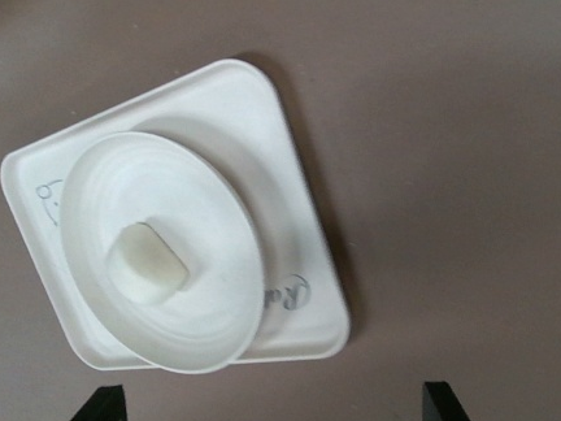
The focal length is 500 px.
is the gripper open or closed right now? Looks open.
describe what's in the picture A small pale bun-like item sits in a round white dish on a white rectangular tray with printed markings, on a brownish surface, with two dark gripper tips at the bottom edge.
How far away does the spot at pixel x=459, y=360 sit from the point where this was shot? Depth: 32.5 cm.
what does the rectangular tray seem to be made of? It looks like smooth, hard plastic.
